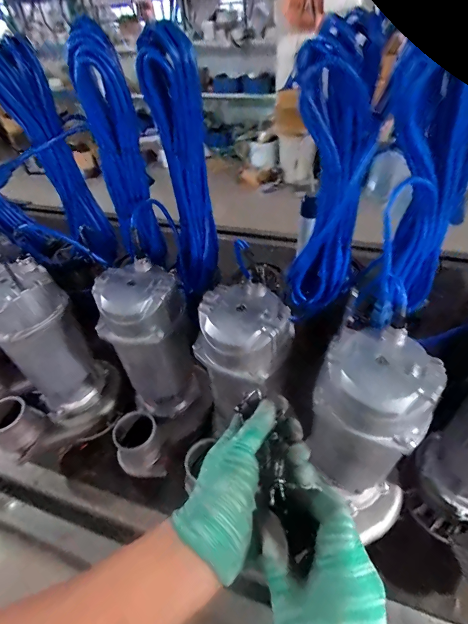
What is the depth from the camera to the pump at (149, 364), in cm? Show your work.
Opposite edges: (135, 259), (165, 475)
Real size across the line of sight: about 36.6 cm
Apparent size = sqrt((165 - 135)^2 + (475 - 259)^2) = 218 px
Focal length: about 340 px
Distance from the camera = focal length * real size / apparent size = 340 * 36.6 / 218 = 57.1 cm
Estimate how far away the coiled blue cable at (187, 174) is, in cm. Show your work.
Opposite edges: (155, 21), (212, 286)
Real size across the line of sight: about 38.7 cm
Apparent size = sqrt((212 - 155)^2 + (286 - 21)^2) = 271 px
Distance from the camera = focal length * real size / apparent size = 340 * 38.7 / 271 = 48.6 cm
